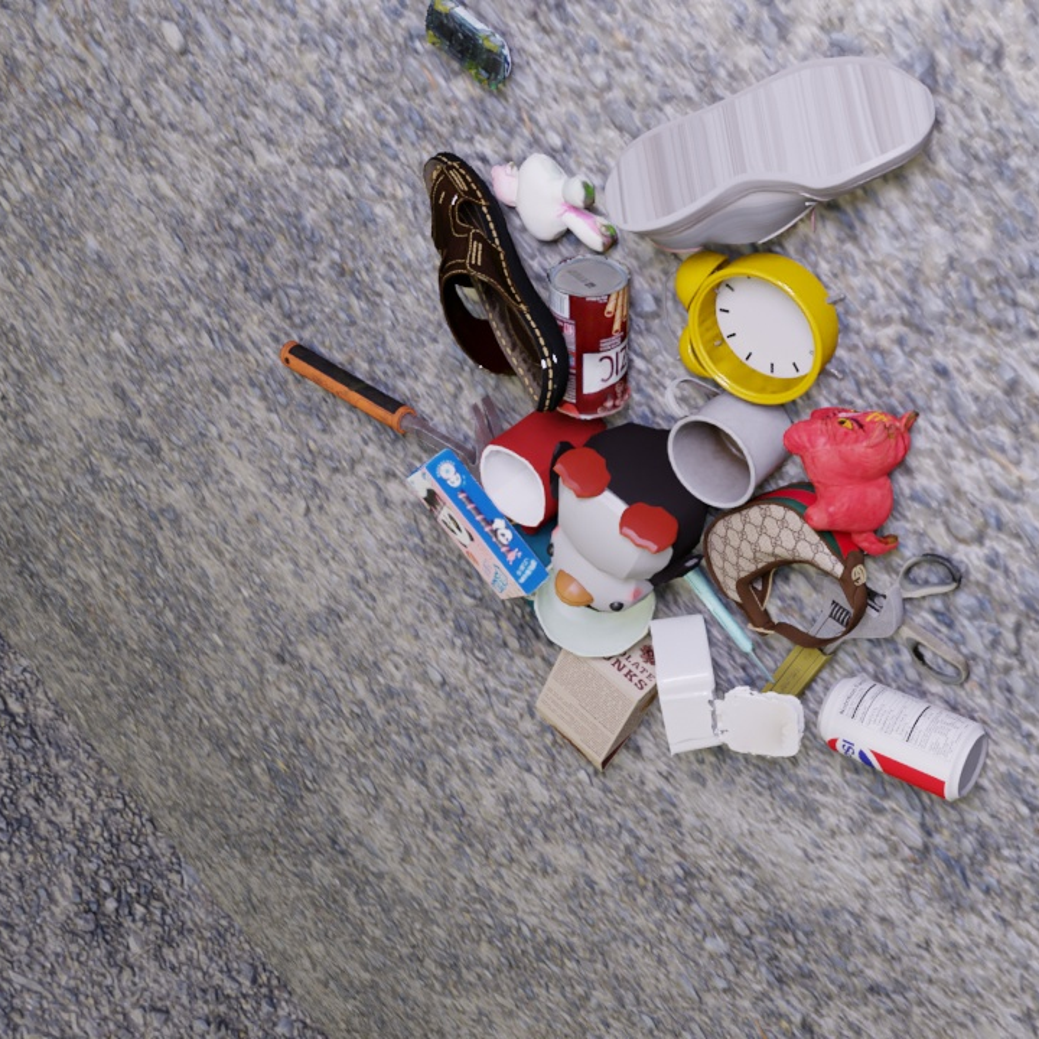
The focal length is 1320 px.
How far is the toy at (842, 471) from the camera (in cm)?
101.6
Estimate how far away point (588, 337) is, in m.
1.089
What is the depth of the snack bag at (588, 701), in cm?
141.0
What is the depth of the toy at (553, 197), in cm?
109.3
